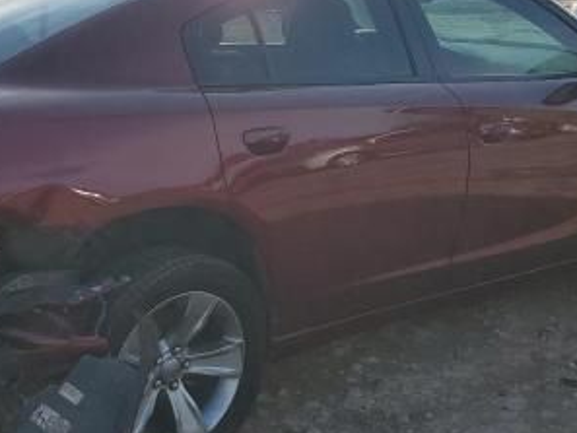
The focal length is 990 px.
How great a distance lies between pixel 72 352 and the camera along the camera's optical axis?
2776 millimetres

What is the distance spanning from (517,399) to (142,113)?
1.81 meters

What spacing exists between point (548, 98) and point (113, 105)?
192cm

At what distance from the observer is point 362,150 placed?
339cm

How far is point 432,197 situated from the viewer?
363cm

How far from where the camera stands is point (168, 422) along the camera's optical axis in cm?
315

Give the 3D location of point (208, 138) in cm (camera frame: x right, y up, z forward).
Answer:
(-25, 24, 301)

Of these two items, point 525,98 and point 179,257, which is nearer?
point 179,257

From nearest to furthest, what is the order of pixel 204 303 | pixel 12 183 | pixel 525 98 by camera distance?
pixel 12 183 → pixel 204 303 → pixel 525 98

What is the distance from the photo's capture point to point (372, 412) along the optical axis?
11.8 feet

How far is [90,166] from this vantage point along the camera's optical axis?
109 inches

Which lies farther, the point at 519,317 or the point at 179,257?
the point at 519,317

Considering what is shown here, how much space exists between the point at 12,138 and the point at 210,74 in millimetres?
741

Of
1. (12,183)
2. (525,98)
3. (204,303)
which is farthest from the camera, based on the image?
(525,98)

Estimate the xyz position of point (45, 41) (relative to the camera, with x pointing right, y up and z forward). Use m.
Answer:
(-0.74, 0.53, 2.95)

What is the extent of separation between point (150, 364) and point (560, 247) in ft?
6.56

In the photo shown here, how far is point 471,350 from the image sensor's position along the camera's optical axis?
162 inches

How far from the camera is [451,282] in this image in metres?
3.85

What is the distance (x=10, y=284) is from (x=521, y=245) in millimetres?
2166

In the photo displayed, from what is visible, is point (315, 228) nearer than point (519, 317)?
Yes

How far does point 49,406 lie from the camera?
2747mm

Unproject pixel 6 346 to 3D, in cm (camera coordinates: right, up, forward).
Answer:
(-78, -36, 271)

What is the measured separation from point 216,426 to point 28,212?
3.34 ft
